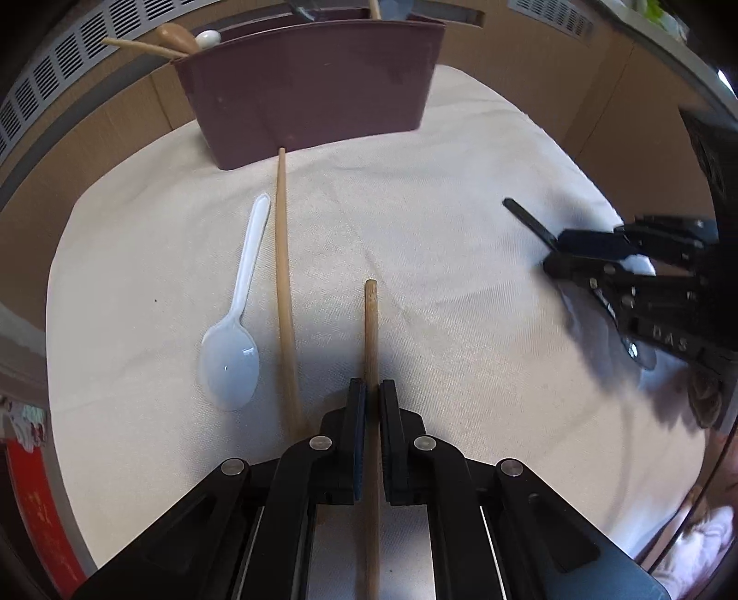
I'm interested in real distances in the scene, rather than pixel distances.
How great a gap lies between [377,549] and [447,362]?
0.097 meters

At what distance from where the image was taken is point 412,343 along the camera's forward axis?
134mm

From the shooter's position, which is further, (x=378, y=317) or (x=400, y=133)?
(x=400, y=133)

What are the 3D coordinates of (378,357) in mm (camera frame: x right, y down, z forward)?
(4, 21, 131)

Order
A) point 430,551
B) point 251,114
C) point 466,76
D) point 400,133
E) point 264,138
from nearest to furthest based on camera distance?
point 430,551
point 251,114
point 264,138
point 400,133
point 466,76

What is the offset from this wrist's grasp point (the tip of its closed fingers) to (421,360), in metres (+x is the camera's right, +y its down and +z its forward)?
(0.025, -0.012, 0.001)

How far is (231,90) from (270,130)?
4.7 centimetres

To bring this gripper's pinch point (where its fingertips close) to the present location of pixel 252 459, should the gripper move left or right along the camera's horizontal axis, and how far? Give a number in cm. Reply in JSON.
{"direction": "left", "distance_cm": 5.4}

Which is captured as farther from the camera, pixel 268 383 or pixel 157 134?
pixel 157 134

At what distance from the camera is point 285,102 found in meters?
0.148

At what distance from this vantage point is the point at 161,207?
0.169m

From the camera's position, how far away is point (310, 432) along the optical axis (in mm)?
117

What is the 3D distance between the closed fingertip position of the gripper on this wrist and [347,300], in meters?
0.044

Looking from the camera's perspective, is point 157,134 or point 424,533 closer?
point 424,533

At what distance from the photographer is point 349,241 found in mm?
157

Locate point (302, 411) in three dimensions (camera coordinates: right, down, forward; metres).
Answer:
(-0.031, 0.045, 0.120)

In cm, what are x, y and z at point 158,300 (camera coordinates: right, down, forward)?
(-12.9, -0.7, 13.8)

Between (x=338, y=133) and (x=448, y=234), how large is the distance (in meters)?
0.121

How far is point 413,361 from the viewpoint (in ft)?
0.430

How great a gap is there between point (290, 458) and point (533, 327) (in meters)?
0.137

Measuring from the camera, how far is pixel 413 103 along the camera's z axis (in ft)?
0.594

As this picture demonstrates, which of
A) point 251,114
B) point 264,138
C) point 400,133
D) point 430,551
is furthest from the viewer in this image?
point 400,133

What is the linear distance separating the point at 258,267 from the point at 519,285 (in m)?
0.150

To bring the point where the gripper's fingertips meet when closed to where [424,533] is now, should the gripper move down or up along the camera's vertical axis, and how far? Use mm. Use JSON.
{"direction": "down", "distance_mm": 66}

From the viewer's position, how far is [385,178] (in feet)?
0.587

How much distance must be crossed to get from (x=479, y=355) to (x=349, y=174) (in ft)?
0.469

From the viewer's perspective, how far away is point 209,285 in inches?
5.64
